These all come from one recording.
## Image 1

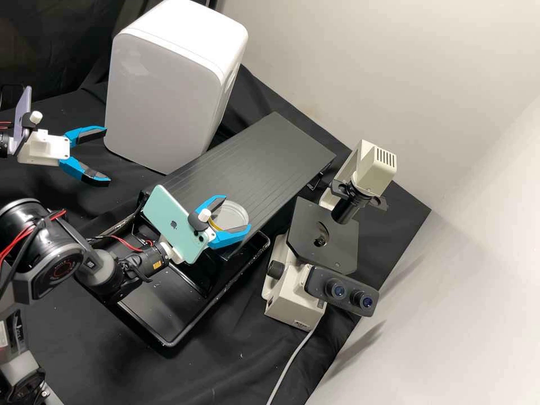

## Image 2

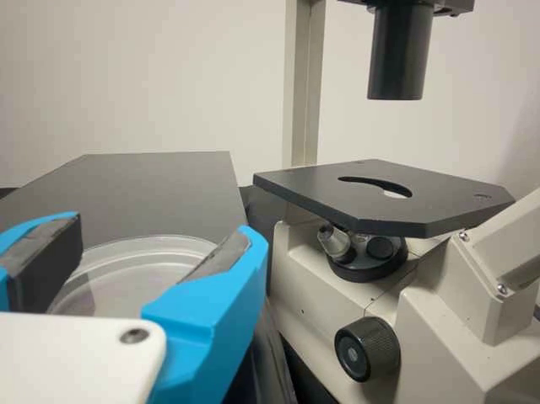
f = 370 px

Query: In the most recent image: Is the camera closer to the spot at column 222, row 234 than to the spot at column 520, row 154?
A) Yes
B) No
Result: A
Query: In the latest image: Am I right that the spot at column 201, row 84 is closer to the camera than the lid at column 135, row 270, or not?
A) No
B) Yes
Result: A
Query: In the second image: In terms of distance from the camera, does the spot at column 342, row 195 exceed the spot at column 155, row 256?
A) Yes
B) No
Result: A
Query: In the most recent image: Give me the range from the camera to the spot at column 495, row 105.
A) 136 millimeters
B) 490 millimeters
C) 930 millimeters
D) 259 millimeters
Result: B
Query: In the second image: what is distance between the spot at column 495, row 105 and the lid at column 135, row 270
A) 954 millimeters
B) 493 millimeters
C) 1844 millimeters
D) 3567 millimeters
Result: B
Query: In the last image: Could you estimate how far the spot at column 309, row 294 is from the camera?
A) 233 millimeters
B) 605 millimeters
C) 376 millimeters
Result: C
